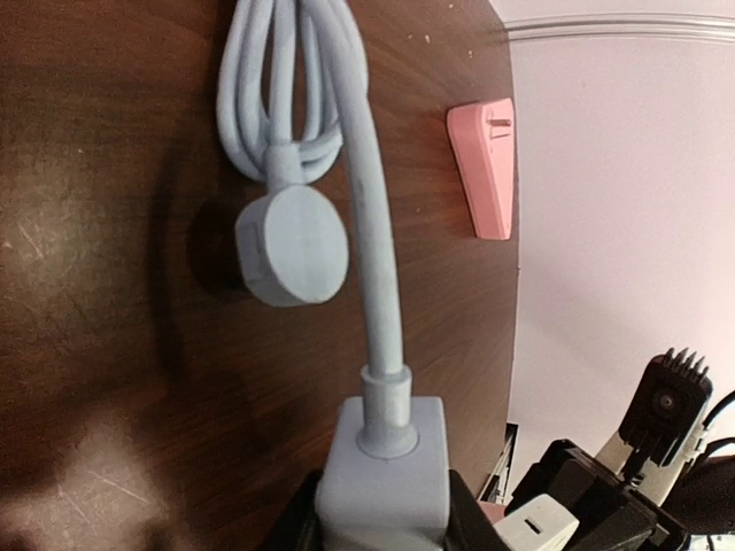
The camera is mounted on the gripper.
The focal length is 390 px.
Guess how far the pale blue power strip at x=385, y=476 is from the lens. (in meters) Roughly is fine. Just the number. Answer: 0.07
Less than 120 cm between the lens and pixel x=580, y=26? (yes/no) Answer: yes
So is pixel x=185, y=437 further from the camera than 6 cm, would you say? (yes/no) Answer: yes
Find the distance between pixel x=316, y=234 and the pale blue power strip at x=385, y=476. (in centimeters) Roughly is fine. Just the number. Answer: 7
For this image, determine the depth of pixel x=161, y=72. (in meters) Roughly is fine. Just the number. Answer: 0.09
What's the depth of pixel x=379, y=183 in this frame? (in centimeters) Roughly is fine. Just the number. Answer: 8
